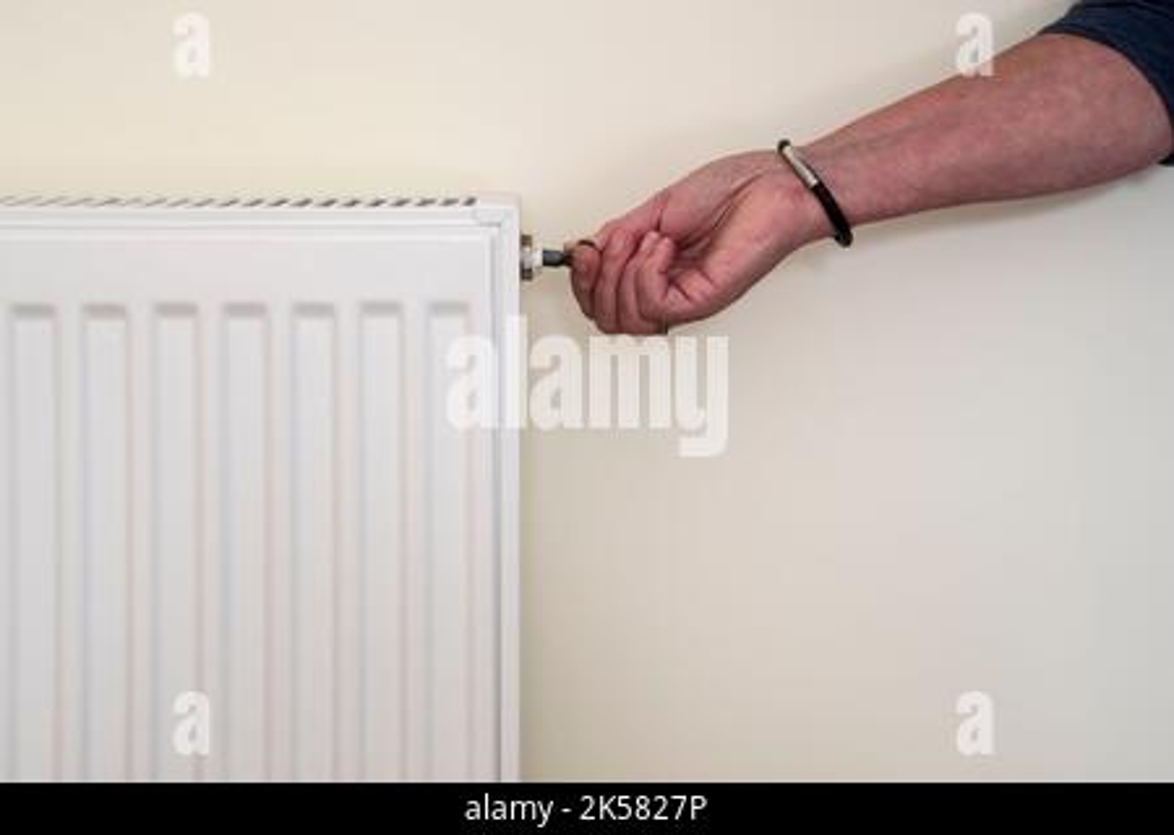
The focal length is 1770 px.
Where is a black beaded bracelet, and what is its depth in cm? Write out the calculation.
Position in the image: (817, 191)
Edges: (783, 139), (851, 243)
Size in the image = sqrt((851 - 783)^2 + (243 - 139)^2) = 124 px
Real size: about 6.6 cm
Distance from the camera = focal length * real size / size in the image = 1770 * 6.6 / 124 = 94.2 cm
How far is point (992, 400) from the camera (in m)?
1.01
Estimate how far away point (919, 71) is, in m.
0.99
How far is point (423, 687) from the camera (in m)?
0.92
